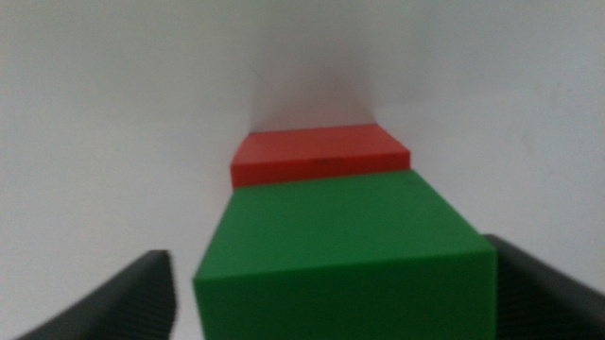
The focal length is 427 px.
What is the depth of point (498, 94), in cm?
15.8
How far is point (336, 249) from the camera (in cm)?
8.8
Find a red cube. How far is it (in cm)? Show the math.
Pixel: (319, 154)
Edge pixels: (232, 161), (400, 143)
Apparent size = sqrt((400 - 232)^2 + (161 - 143)^2) = 169 px
Real size: about 5.4 cm
Depth = focal length * real size / apparent size = 427 * 5.4 / 169 = 13.6 cm
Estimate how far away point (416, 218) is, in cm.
10.0
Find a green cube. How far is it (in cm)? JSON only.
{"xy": [345, 250], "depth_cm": 8.7}
